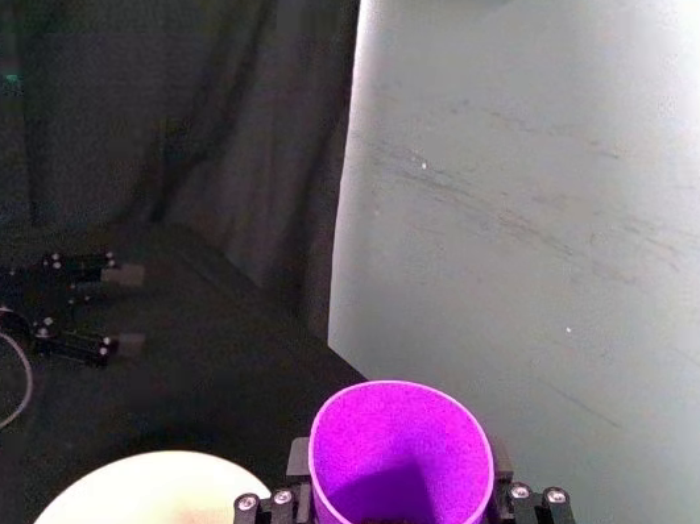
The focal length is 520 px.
**Question:** What's the z-distance of the point at 9,95 from the camera? Report lengths in mm.
**Answer:** approximately 717 mm

**Question:** Distance from camera to the point at 186,307 minus distance to the cup at 400,454: what is it? Report lengths in mm.
**Answer:** approximately 492 mm

**Question:** Depth estimate for the point at 335,274, please. Report lengths in mm.
**Answer:** approximately 1077 mm

**Question:** depth of the point at 643,213 relative to the point at 427,465, how much more
Report lengths in mm.
**Answer:** approximately 447 mm

**Question:** Guess how far the point at 628,298 is from the lens. Report lengths in mm.
**Answer:** approximately 634 mm

**Question:** Estimate the distance from the camera to the point at 394,223. Report lengths in mm.
**Answer:** approximately 929 mm

**Question:** Can you estimate how far the point at 335,274 is from the cup at 400,454? Report lengths in mm.
**Answer:** approximately 913 mm

